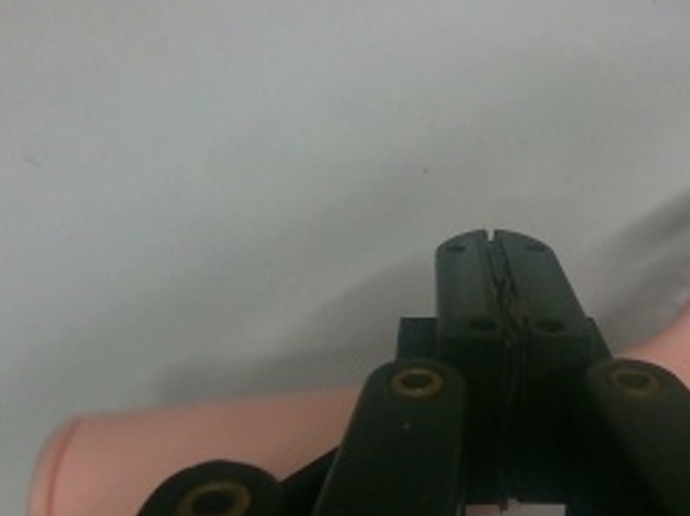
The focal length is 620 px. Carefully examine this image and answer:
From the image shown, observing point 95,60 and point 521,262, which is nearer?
point 521,262

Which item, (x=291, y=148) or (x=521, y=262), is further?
(x=291, y=148)

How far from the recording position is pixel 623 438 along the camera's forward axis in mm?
60

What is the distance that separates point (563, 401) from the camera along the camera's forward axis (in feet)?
0.25

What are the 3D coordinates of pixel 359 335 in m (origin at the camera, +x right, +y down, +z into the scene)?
(0.003, 0.017, 0.133)

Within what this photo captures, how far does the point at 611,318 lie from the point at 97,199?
12.4 centimetres

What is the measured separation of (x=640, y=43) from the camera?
14.4 cm

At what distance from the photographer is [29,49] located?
182 mm

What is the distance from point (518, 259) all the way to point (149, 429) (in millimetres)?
59

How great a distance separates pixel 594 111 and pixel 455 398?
99 millimetres

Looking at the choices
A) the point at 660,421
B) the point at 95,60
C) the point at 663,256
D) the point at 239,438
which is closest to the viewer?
the point at 660,421

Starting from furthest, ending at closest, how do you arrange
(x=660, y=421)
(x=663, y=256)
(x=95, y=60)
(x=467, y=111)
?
(x=95, y=60), (x=467, y=111), (x=663, y=256), (x=660, y=421)

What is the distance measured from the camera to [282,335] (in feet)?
0.45

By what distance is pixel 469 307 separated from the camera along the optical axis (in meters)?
0.08

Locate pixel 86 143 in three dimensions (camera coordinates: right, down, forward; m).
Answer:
(-0.064, -0.029, 0.167)

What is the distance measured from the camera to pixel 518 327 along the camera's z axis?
0.262 feet

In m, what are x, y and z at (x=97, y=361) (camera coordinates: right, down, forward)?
(-0.054, 0.023, 0.144)

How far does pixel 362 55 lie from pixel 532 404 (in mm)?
110

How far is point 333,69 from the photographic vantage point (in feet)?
0.52

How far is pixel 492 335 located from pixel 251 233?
3.23 inches

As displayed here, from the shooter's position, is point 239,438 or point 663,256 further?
point 663,256

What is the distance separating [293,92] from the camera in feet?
0.52

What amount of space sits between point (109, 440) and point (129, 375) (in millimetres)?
55
